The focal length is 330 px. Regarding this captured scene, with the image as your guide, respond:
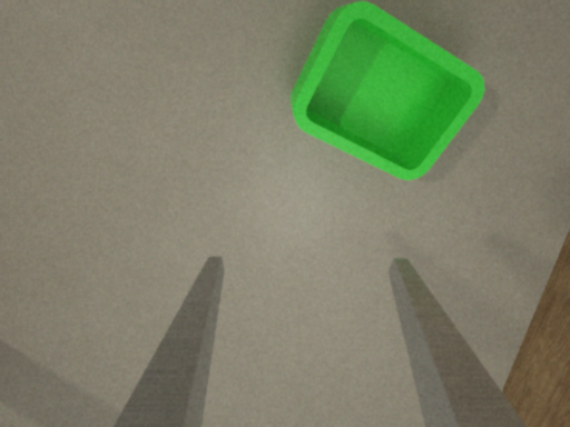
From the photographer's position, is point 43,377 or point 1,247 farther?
point 43,377

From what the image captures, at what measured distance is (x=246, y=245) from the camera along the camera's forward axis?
29.1 centimetres

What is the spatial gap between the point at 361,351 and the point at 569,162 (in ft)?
0.88

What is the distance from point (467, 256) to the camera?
0.31 m

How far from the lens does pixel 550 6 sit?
0.21 metres

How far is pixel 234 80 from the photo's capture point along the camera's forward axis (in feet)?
0.73

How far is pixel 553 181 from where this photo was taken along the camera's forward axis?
27.0cm

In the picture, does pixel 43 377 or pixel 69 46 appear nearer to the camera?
pixel 69 46

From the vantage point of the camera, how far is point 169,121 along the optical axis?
0.23 meters

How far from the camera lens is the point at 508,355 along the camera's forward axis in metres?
0.39

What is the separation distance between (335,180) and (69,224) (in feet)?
0.74

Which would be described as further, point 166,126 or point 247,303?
point 247,303

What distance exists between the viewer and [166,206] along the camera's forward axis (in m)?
0.27

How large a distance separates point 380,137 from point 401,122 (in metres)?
0.02

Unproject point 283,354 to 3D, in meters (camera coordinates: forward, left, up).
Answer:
(0.369, 0.002, -0.160)

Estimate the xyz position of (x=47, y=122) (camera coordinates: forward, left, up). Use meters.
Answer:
(0.231, 0.169, 0.064)

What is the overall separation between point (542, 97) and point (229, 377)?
0.41 meters
